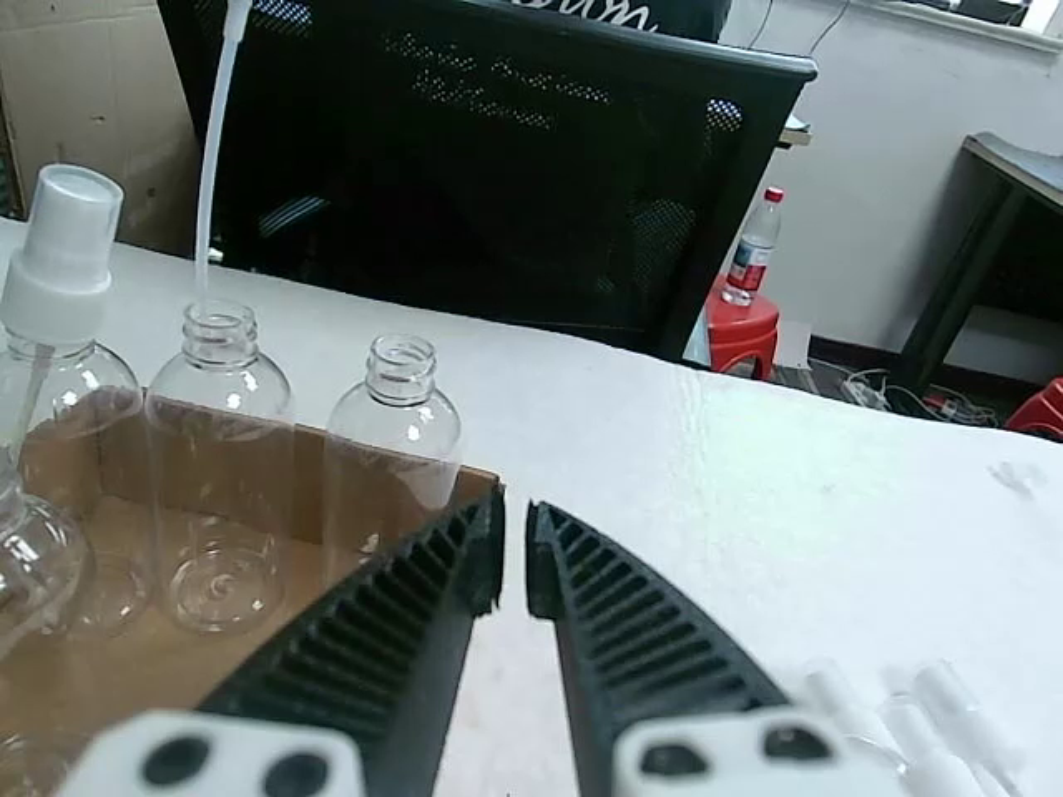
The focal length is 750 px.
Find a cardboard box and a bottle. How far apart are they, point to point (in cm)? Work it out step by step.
Cardboard box: at (90, 87), depth ≈ 111.6 cm
Bottle: at (758, 239), depth ≈ 135.5 cm
Offset in the image plane ≈ 107.8 cm
Depth offset = 135.5 - 111.6 = 23.9 cm
Total distance = √(offset in the image plane² + depth offset²) = √(107.8² + 23.9²) = 110.4 cm
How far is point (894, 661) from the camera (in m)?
0.294
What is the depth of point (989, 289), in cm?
191.6
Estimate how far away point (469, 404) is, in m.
0.384
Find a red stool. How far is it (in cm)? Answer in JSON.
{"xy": [743, 332], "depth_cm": 140.3}
